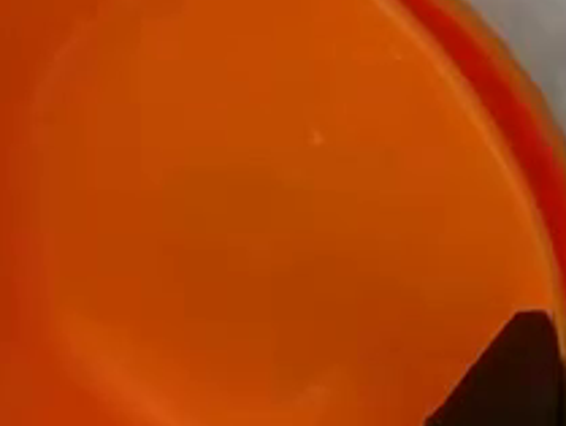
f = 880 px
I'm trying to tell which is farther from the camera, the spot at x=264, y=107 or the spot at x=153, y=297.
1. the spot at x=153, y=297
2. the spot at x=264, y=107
1. the spot at x=153, y=297
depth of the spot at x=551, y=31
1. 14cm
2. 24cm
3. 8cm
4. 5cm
1. 14cm
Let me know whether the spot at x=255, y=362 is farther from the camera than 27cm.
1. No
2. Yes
1. No
